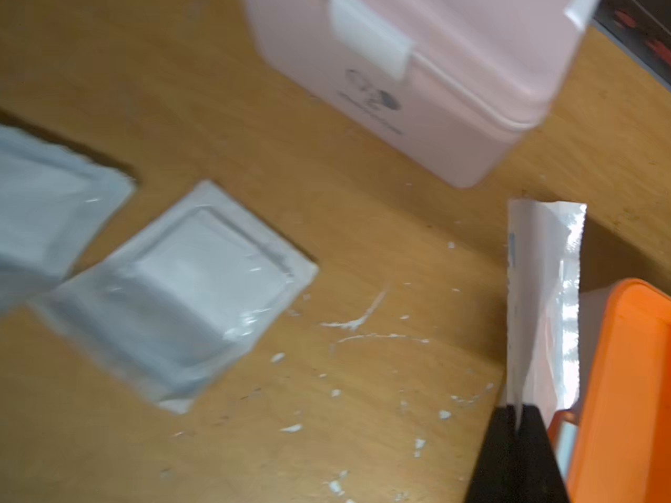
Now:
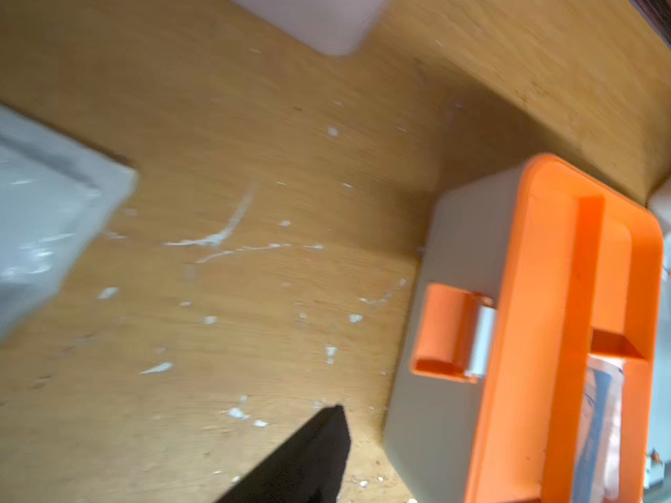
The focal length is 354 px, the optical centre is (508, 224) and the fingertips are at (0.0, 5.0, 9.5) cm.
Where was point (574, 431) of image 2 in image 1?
out of view
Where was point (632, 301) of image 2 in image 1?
out of view
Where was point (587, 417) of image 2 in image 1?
out of view
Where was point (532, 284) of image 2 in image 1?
[616, 408]
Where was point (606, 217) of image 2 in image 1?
out of view
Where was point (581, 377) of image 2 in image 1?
out of view
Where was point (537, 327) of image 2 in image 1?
[619, 459]
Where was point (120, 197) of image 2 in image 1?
[303, 285]
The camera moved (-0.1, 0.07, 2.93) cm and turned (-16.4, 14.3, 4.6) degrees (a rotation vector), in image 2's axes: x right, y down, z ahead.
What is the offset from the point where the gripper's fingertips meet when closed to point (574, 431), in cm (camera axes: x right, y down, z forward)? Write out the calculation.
In image 1: out of view, so can't triangulate
Depth: about 22.2 cm
Right of the camera: about 4.1 cm
Down from the camera: about 12.2 cm
From the fingertips = (right, down, depth) - fingertips = (4.1, 12.2, 22.2) - (0.0, 5.0, 9.5) = (4.1, 7.2, 12.7) cm
Between the fingers? no
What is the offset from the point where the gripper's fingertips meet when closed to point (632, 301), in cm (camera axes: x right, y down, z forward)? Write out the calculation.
In image 1: out of view, so can't triangulate
Depth: about 29.2 cm
Right of the camera: about 10.2 cm
Down from the camera: about 5.9 cm
From the fingertips = (right, down, depth) - fingertips = (10.2, 5.9, 29.2) - (0.0, 5.0, 9.5) = (10.2, 0.9, 19.7) cm
Between the fingers? no
